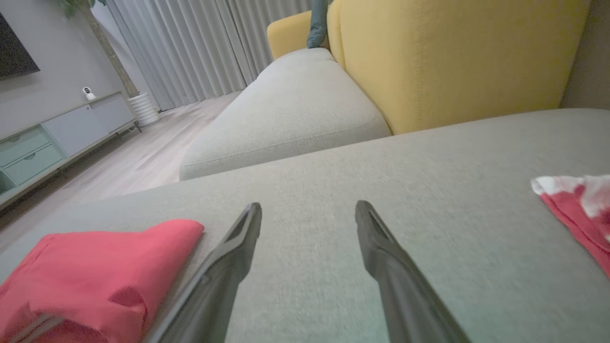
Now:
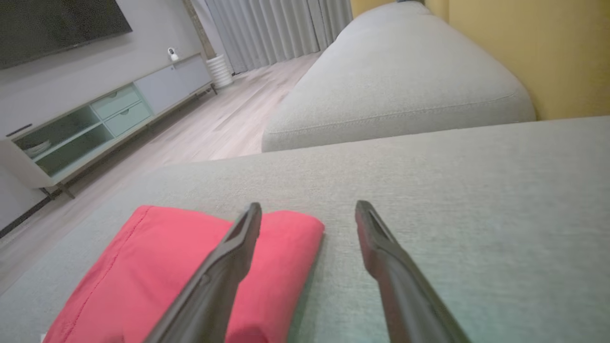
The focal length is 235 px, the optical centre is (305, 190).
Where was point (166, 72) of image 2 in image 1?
[80, 112]
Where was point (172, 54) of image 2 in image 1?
[88, 93]
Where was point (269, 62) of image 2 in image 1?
[197, 99]
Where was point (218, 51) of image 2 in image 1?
[142, 89]
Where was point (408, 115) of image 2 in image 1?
[298, 142]
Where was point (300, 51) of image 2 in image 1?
[228, 89]
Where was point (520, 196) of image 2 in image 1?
[332, 188]
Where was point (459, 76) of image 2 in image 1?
[334, 111]
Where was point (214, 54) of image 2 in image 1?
[137, 92]
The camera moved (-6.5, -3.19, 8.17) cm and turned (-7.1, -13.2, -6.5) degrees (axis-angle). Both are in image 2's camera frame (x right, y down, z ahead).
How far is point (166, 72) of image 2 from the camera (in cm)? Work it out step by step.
In image 1: (80, 112)
Lens distortion: too large to triangulate
Depth: about 228.2 cm
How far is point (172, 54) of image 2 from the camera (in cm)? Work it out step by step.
In image 1: (88, 93)
Lens distortion: too large to triangulate
Depth: about 255.0 cm
